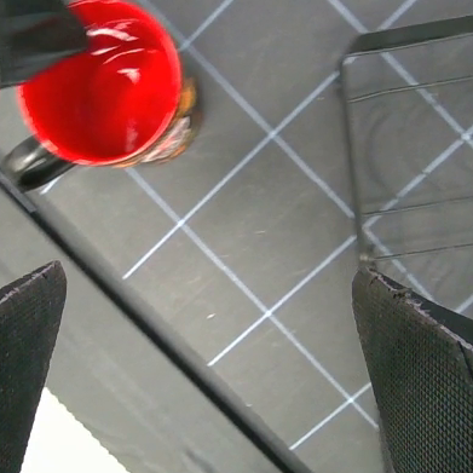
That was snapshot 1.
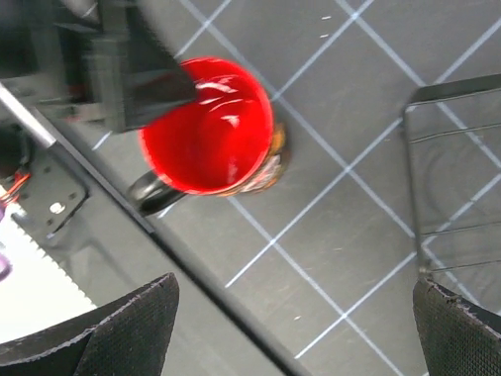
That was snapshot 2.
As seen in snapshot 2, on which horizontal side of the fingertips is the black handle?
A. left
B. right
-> A.
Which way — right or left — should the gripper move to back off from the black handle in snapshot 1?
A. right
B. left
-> A.
